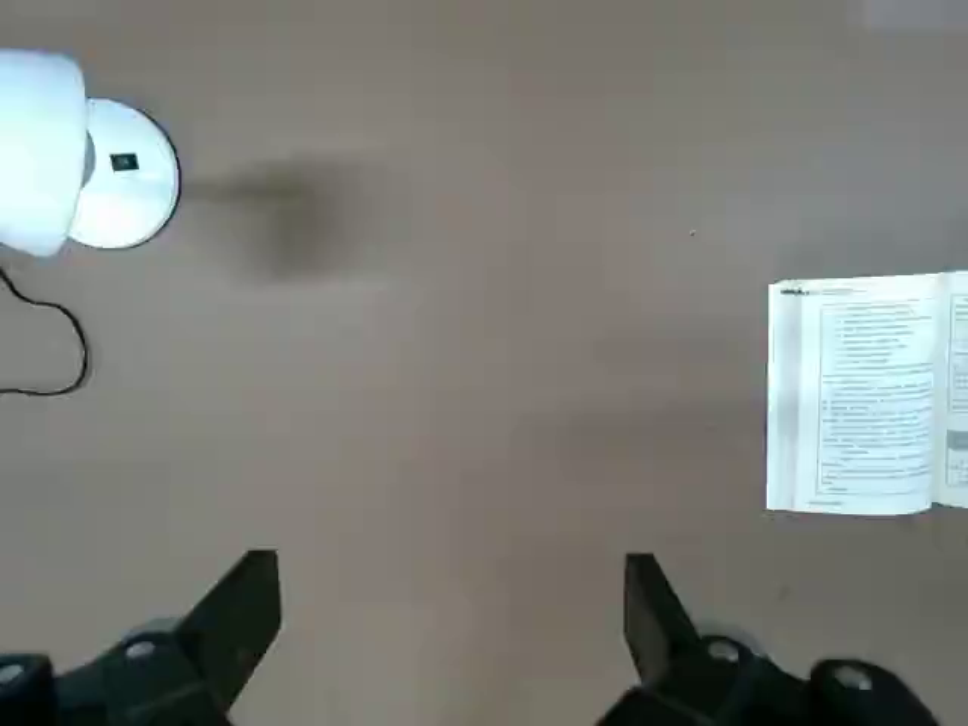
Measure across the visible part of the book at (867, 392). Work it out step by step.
Real size: about 23.7 cm
Edges: (867, 279), (867, 513)
Size in pixels = 513 - 279 = 234 px
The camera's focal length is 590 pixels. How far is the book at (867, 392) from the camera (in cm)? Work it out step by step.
Depth = focal length * real size / size in pixels = 590 * 23.7 / 234 = 59.8 cm
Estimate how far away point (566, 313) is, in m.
0.595
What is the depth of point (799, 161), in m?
0.576
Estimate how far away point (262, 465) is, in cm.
61.3
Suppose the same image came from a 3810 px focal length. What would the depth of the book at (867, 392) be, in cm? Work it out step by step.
Depth = focal length * real size / size in pixels = 3810 * 23.7 / 234 = 385.9 cm
